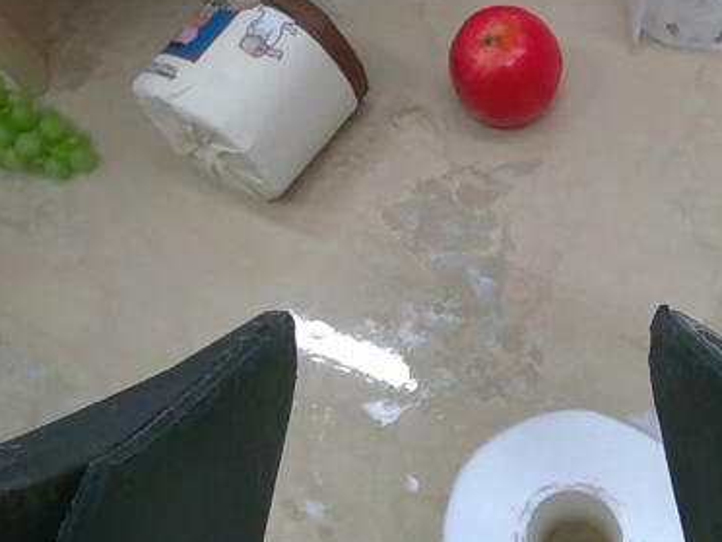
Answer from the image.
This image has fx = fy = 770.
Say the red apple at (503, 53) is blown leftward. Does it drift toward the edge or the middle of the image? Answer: the middle
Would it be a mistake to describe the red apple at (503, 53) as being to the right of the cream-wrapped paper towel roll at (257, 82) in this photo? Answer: no
